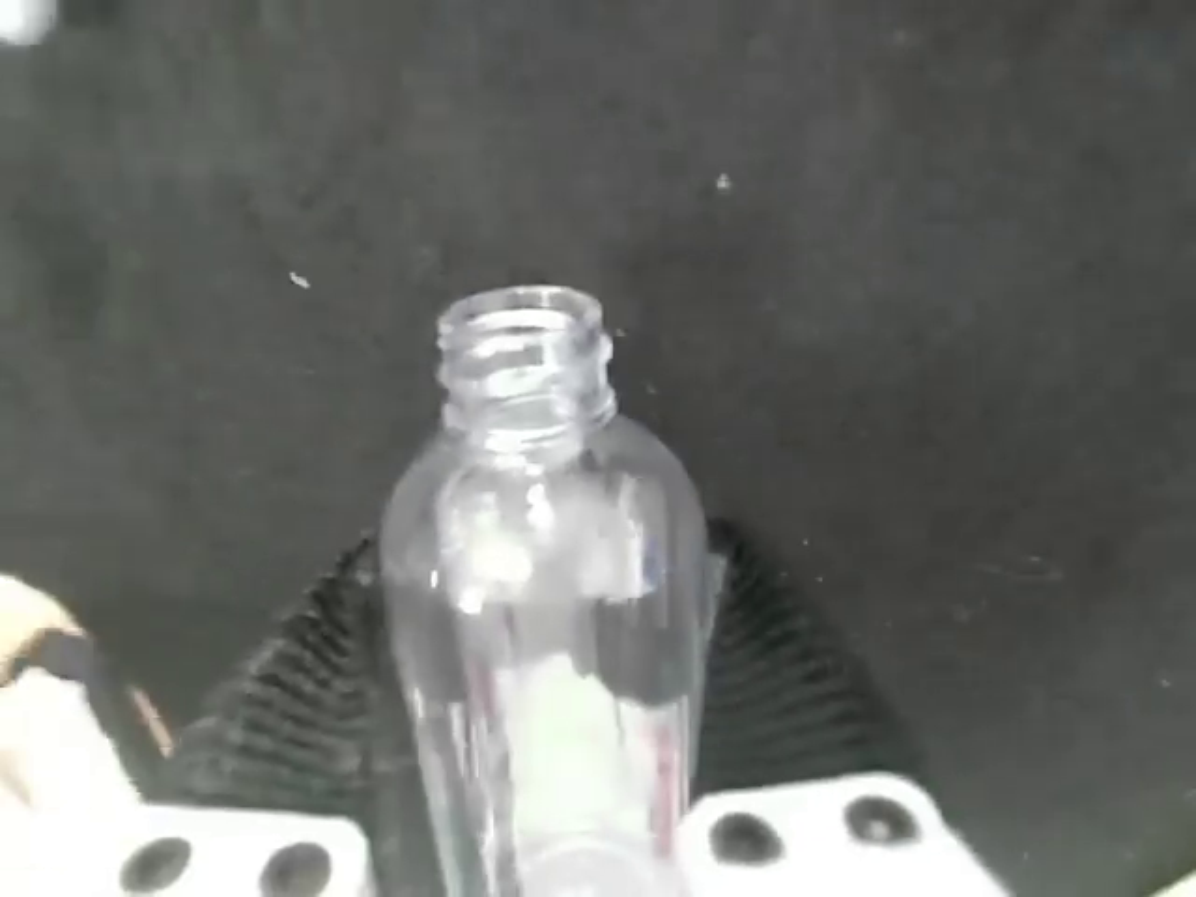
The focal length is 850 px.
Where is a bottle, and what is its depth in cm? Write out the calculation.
Pixel: (550, 608)
Edges: (385, 591), (707, 591)
Apparent size = 707 - 385 = 322 px
Real size ~ 4.2 cm
Depth = focal length * real size / apparent size = 850 * 4.2 / 322 = 11.1 cm
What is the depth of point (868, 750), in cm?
8.7
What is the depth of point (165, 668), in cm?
16.2
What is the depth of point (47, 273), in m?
0.127
